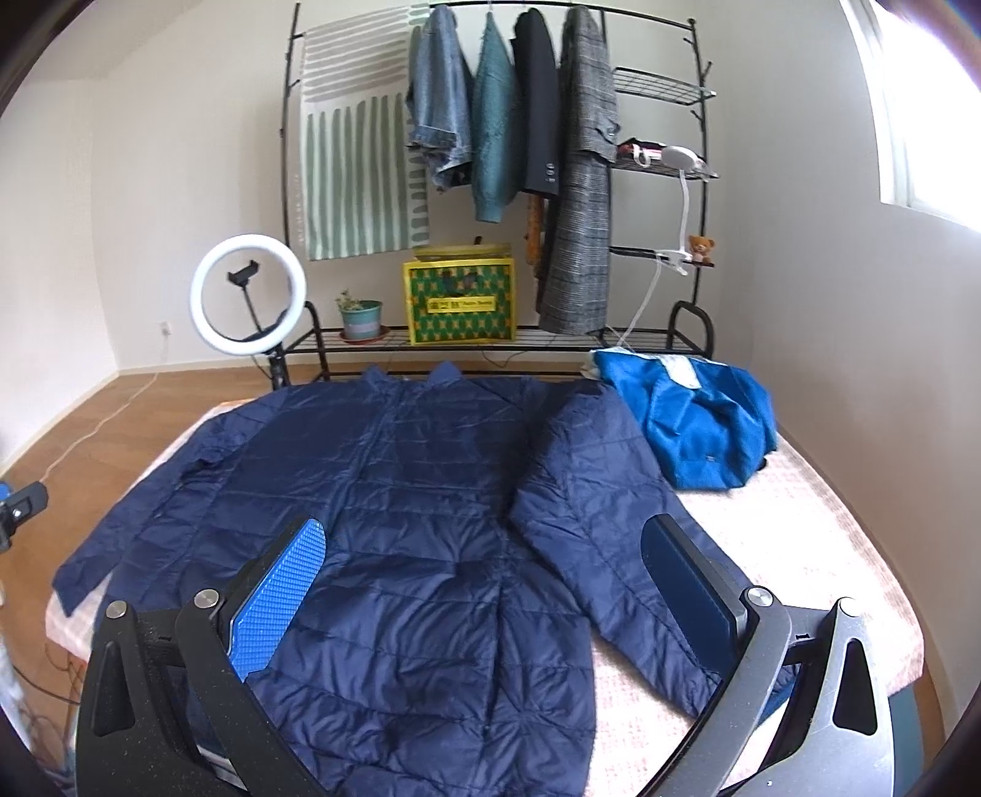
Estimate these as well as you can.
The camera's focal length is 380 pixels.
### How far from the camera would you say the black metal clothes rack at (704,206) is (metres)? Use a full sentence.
From where the picture was taken, the black metal clothes rack at (704,206) is about 0.951 metres away.

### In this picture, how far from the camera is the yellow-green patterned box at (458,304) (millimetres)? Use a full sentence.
From where the picture was taken, the yellow-green patterned box at (458,304) is about 1083 millimetres away.

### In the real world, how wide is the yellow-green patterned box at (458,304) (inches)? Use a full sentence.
The yellow-green patterned box at (458,304) has a width of 12.8 inches.

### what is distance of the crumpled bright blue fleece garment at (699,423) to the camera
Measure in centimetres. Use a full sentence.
Looking through the camera, the crumpled bright blue fleece garment at (699,423) is about 44.4 centimetres away.

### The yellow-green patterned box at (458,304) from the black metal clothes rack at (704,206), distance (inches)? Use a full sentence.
The distance from the yellow-green patterned box at (458,304) to the black metal clothes rack at (704,206) is 34.8 inches.

